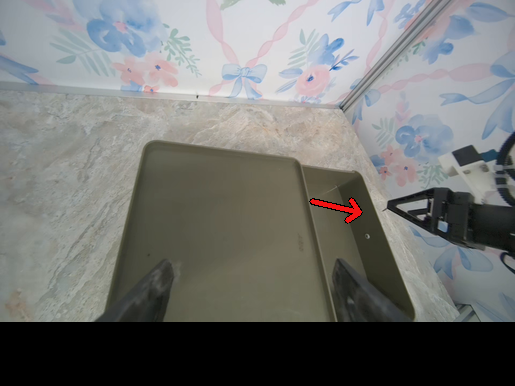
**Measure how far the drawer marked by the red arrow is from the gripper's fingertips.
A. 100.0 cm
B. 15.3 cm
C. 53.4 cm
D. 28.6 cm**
D.

